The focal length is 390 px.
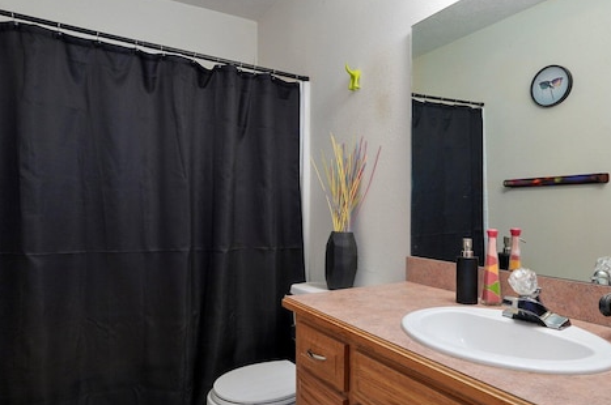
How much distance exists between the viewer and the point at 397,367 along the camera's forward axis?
0.84 metres

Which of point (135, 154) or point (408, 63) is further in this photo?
point (135, 154)

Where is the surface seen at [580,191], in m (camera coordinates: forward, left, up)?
(1.07, -0.78, 0.03)

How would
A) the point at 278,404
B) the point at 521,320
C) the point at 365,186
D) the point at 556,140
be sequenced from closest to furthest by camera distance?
the point at 521,320 → the point at 556,140 → the point at 278,404 → the point at 365,186

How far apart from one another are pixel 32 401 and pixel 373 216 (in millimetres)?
1669

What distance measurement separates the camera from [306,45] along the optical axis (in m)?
2.35

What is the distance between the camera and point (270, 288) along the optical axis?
7.07 ft

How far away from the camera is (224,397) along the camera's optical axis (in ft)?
4.99

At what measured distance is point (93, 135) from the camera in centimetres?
188

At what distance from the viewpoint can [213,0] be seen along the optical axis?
2.66 metres

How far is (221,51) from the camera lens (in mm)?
2852

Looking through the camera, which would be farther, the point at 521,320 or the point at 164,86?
the point at 164,86

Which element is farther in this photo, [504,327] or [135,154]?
[135,154]

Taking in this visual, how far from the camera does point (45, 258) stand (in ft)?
5.67

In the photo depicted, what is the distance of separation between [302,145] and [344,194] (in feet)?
1.79

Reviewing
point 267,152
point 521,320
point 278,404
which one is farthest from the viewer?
point 267,152

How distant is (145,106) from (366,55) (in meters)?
1.10

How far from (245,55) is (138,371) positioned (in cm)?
219

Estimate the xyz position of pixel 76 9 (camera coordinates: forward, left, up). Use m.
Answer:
(2.45, 1.35, 1.14)

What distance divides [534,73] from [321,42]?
1.27 m

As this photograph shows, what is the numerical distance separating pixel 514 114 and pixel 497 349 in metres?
0.76

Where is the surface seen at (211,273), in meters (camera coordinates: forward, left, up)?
(2.03, 0.48, -0.37)

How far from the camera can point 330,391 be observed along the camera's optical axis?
1.06 m
